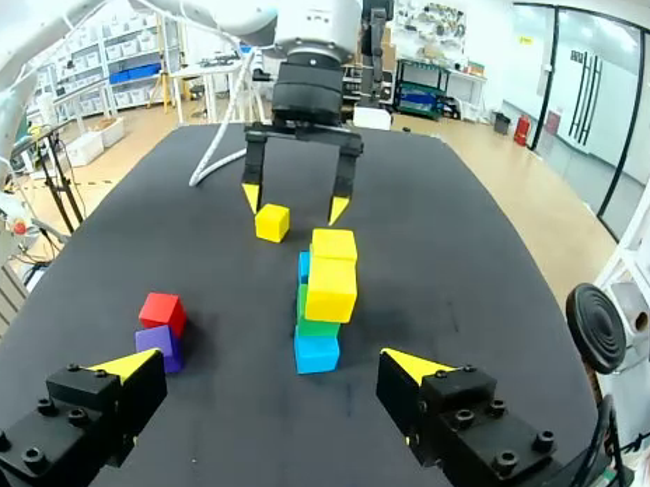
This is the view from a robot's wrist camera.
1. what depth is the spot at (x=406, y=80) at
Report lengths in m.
Looking through the camera, the spot at (x=406, y=80) is about 3.678 m away.
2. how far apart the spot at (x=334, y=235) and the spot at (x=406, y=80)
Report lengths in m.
A straight line from the spot at (x=334, y=235) to the spot at (x=406, y=80) would be 4.339 m long.
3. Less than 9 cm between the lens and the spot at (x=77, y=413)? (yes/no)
yes
